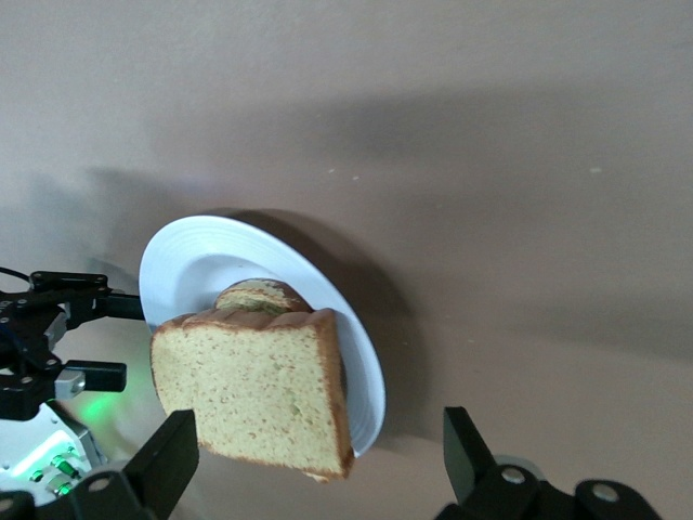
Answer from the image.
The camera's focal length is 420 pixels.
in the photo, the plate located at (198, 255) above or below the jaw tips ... above
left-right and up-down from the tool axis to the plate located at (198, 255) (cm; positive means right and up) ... [-9.4, 4.9]
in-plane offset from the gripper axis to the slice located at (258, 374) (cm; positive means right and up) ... [-4.7, -2.5]
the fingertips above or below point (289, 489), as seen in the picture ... above
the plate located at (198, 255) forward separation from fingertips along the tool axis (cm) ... 13.9
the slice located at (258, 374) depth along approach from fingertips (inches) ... 4.1
